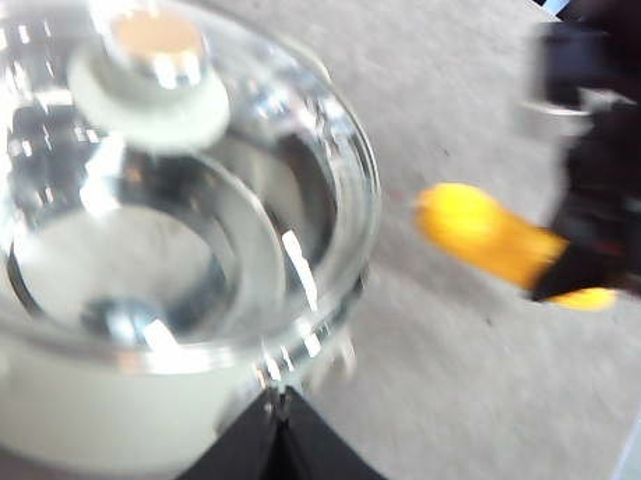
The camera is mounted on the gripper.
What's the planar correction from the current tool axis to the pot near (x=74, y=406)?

left by 9cm and down by 7cm

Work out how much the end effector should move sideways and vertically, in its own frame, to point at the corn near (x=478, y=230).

right by 12cm and down by 4cm

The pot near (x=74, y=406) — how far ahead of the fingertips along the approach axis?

12cm

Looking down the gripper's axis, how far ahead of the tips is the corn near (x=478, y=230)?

26cm

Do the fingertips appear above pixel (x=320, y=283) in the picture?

no

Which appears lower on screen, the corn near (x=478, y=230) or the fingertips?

the fingertips

